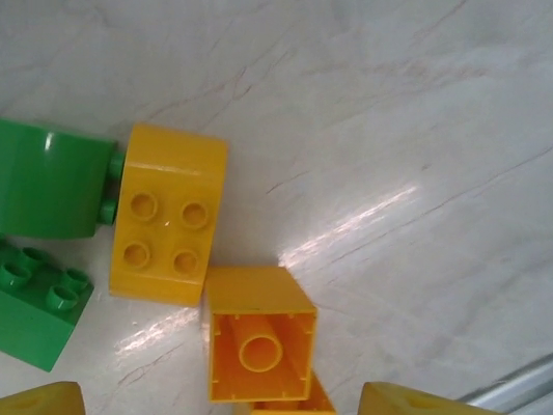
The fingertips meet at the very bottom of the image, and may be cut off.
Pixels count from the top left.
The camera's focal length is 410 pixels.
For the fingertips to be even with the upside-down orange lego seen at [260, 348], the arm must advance 4 cm.
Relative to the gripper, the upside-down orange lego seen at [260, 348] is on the right.
